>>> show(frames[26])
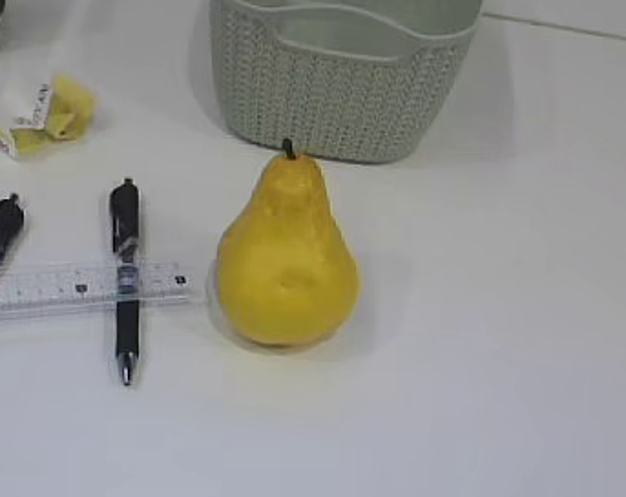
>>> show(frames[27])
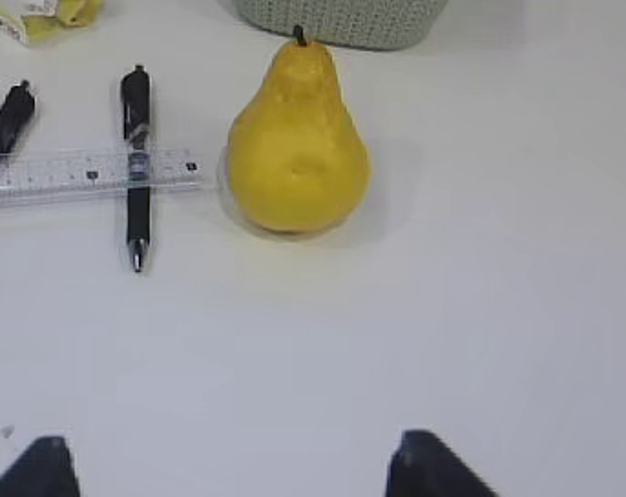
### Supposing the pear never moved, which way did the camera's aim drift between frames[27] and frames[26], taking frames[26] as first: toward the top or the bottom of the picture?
the bottom

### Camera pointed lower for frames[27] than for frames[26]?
yes

